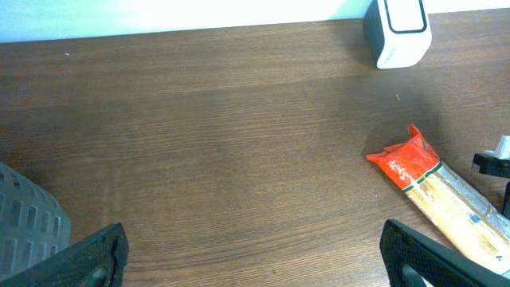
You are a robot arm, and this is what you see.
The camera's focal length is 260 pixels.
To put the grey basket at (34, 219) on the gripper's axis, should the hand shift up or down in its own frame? Down.
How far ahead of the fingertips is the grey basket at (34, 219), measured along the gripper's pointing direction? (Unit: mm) Around 127 mm.
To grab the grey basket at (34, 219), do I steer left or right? Left.
